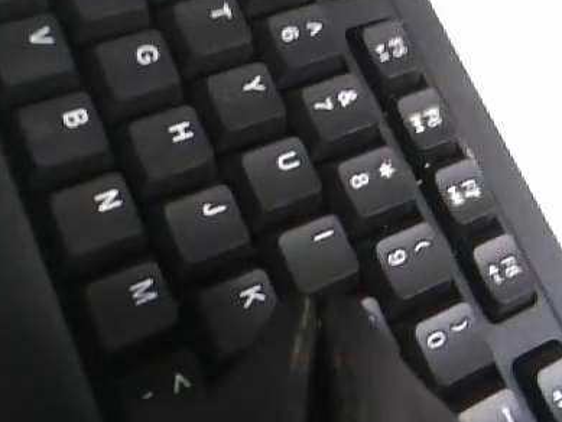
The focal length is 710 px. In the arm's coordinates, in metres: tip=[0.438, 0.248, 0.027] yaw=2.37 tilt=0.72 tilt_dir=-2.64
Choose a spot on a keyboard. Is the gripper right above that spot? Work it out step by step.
Keyboard: at (161, 101)
Where the gripper would land: (287, 391)
Offset right in the image ≈ -0.029 m
Offset up in the image ≈ 0.060 m
Image right, in the arm's axes = (cos(yaw), sin(yaw)) = (cos(2.37), sin(2.37)) = (-0.717, 0.697)
Image up, in the arm's axes = (-sin(yaw), cos(yaw)) = (-0.697, -0.717)
Move = offset right × image right + offset up × image up = -0.029 × (-0.717, 0.697) + 0.060 × (-0.697, -0.717) = (-0.021, -0.063) m
New position = tip + move = (0.438, 0.248) + (-0.021, -0.063) = (0.417, 0.185) m
Distance to move = √((-0.021)² + (-0.063)²) = 0.066 m
Lined up (within 0.02 m)? 0.066 ≥ 0.02, so no
